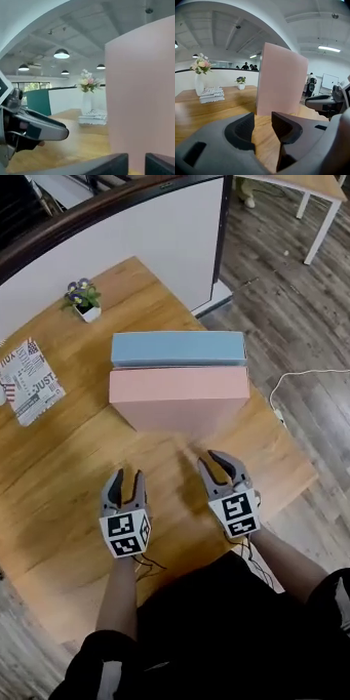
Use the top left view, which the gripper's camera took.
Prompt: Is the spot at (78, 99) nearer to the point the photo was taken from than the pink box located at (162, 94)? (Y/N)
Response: N

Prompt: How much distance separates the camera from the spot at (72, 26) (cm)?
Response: 390.7

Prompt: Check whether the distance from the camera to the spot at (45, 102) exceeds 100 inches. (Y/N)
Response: N

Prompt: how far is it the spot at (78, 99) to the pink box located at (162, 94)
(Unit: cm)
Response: 95.4

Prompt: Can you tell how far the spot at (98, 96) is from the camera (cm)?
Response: 93.0

